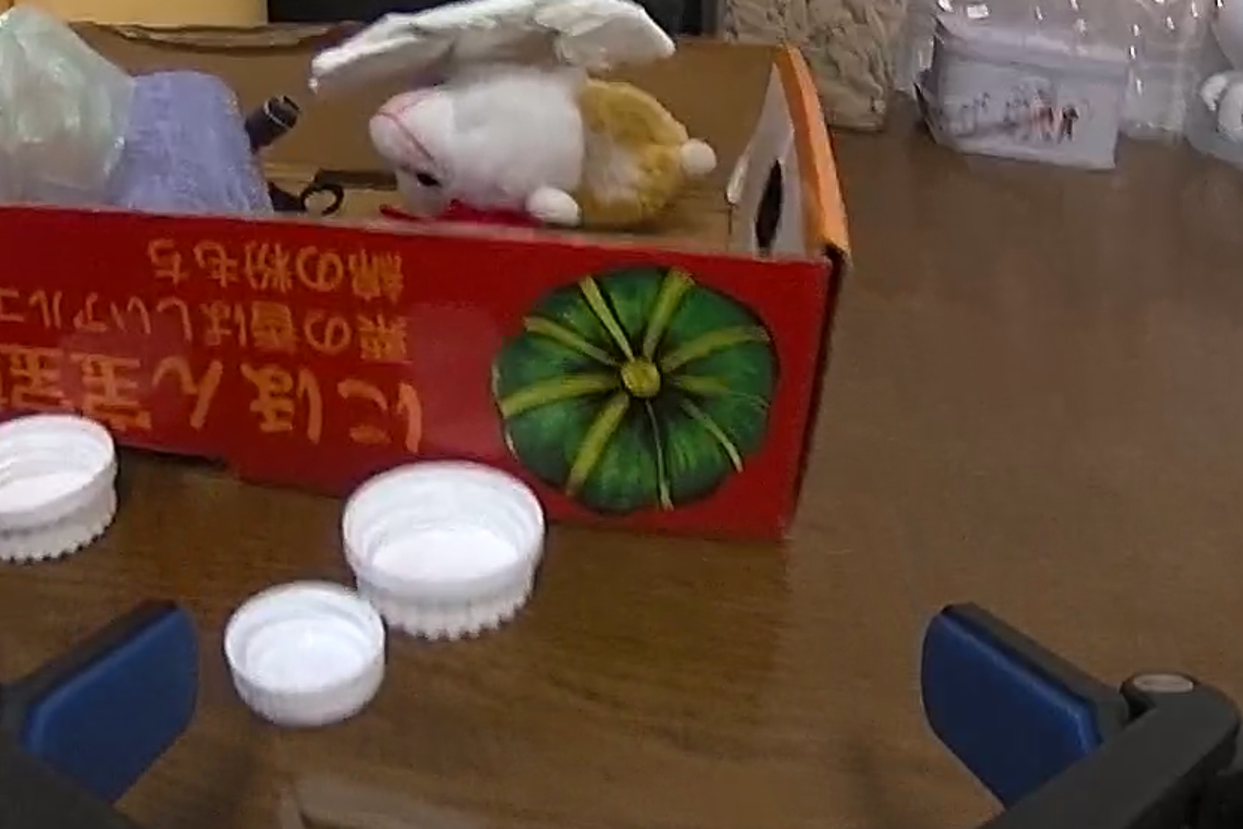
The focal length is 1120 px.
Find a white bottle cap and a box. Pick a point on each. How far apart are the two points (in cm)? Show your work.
White bottle cap: pixel (440, 542), depth ≈ 21.9 cm
Box: pixel (639, 380), depth ≈ 23.0 cm
Offset across the image ≈ 5.1 cm
Depth offset = 23.0 − 21.9 = 1.1 cm
Total distance = √(offset across the image² + depth offset²) = √(5.1² + 1.1²) = 5.2 cm
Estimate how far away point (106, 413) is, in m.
0.26
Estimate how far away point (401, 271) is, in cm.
22.5
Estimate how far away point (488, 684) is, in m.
0.20
